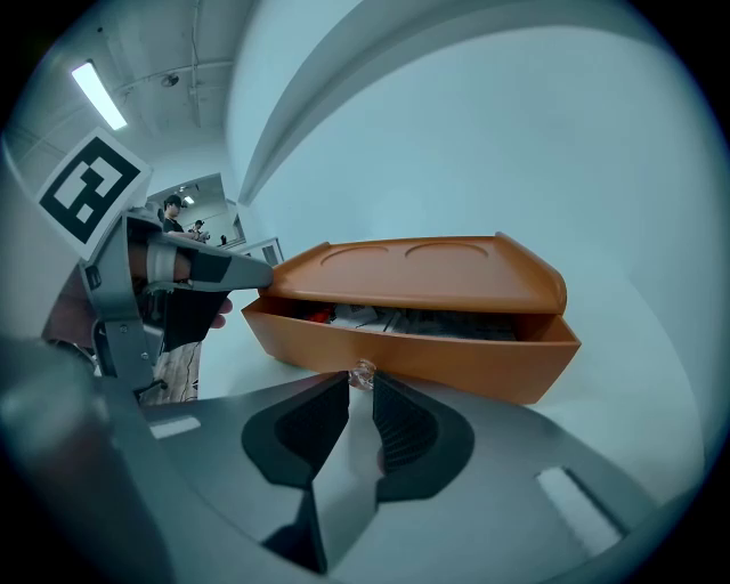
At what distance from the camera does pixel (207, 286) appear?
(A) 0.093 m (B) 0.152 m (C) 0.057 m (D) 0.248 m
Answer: (A) 0.093 m
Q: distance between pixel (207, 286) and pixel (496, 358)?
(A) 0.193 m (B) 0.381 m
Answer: (A) 0.193 m
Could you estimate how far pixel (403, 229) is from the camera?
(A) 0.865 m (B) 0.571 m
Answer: (B) 0.571 m
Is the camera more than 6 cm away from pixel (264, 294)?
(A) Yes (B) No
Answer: (A) Yes
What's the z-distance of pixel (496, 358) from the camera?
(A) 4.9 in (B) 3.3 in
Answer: (B) 3.3 in
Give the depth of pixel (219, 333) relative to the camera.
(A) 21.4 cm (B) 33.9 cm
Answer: (A) 21.4 cm
